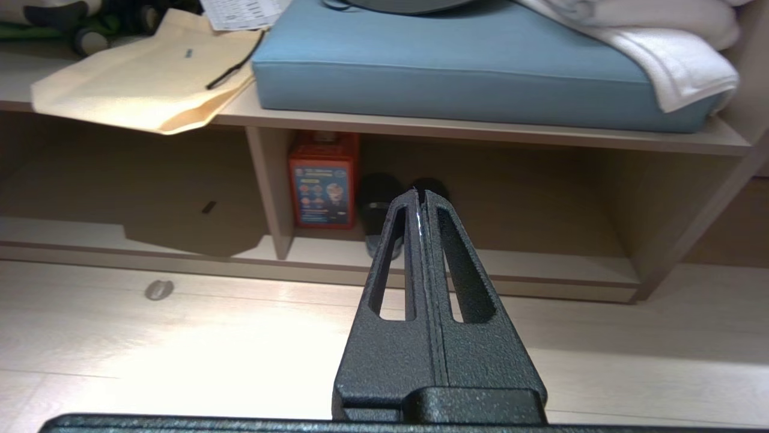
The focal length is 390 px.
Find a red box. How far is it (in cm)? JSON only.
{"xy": [327, 151], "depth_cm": 83.4}
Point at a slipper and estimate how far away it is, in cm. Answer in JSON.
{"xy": [380, 188], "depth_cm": 98.6}
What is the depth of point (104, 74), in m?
0.674
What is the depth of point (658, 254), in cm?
80.1
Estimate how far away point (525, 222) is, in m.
0.964
